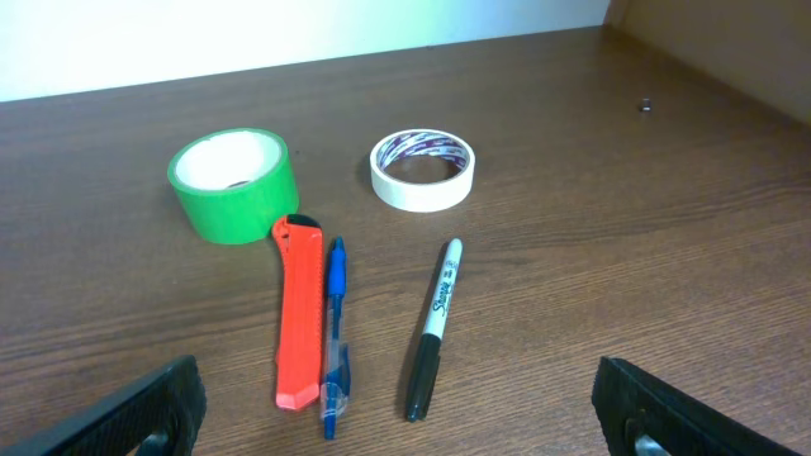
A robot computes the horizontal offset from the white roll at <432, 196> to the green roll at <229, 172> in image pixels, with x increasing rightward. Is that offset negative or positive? negative
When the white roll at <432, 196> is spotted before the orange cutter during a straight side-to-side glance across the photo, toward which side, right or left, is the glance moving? left
